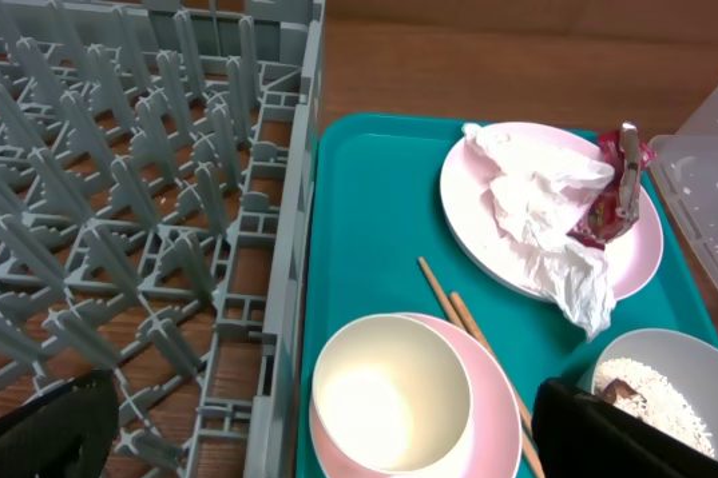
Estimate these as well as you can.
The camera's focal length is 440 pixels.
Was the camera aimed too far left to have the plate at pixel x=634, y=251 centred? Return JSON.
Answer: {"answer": "yes"}
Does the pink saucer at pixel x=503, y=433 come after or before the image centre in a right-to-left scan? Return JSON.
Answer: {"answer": "before"}
